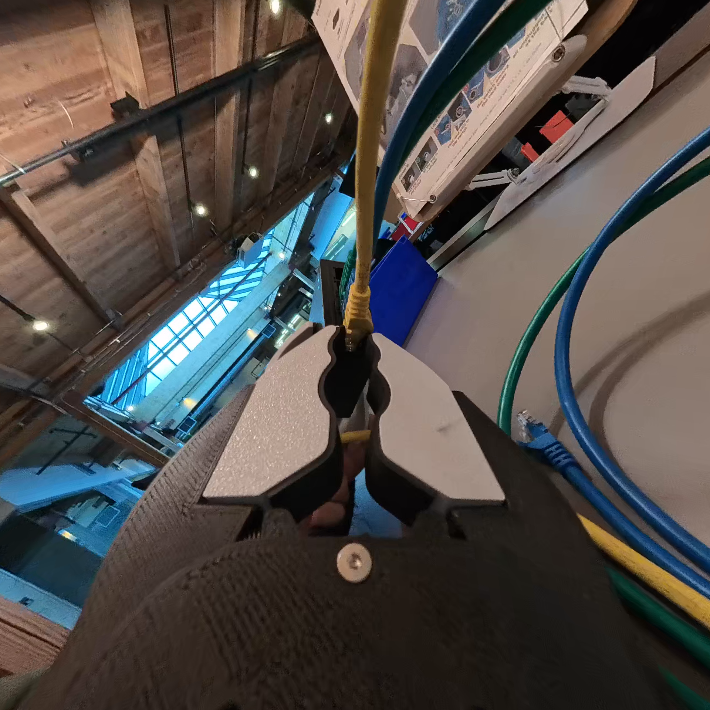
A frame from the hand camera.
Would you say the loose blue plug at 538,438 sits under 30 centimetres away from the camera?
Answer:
Yes
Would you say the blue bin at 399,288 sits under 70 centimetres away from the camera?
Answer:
Yes
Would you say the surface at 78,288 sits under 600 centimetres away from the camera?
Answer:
Yes
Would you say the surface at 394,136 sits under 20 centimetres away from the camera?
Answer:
Yes
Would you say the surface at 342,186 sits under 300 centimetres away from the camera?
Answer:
Yes
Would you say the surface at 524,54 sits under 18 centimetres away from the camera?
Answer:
No
